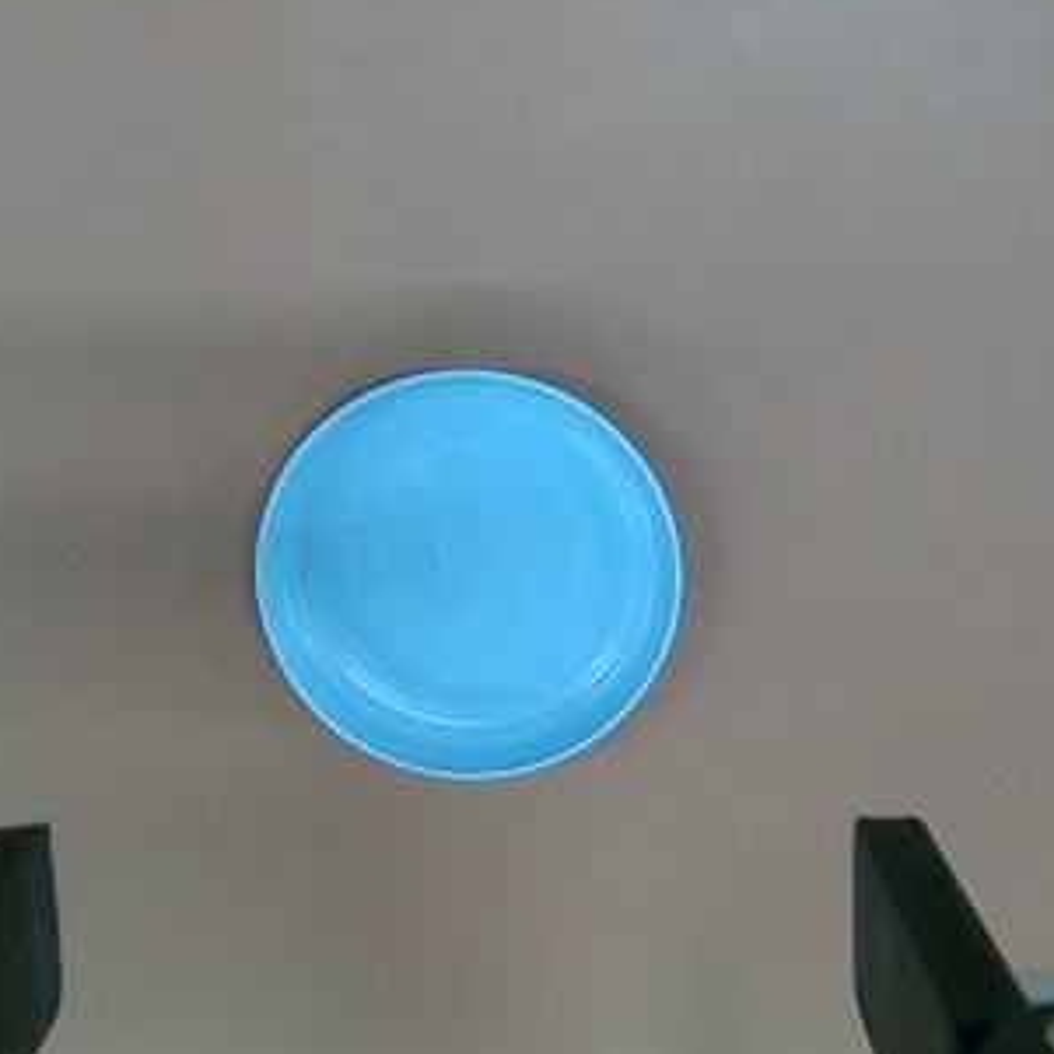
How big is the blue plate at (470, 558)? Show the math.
True span: about 19.7 cm
Edge pixels: (257, 574), (681, 574)
Apparent span = 681 - 257 = 424 px
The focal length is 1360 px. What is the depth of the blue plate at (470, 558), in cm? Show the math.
Distance from the camera = focal length * true span / apparent span = 1360 * 19.7 / 424 = 63.2 cm
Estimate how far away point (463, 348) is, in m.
0.636
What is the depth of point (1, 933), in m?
0.133
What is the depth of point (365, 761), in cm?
66.9
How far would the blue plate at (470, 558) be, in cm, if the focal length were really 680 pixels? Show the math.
Distance from the camera = focal length * true span / apparent span = 680 * 19.7 / 424 = 31.6 cm
